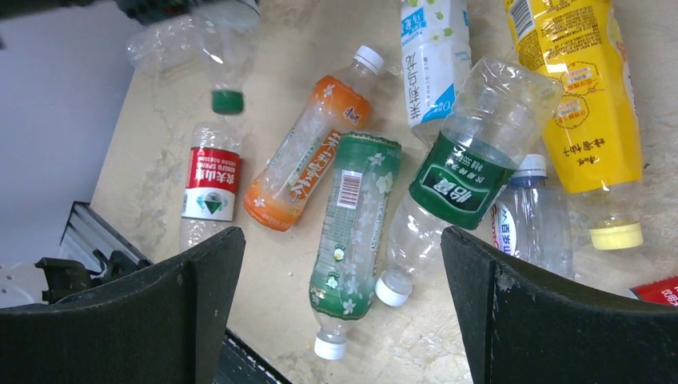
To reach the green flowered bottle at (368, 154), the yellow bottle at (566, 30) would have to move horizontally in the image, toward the left.
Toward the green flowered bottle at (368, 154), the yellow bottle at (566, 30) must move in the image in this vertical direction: down.
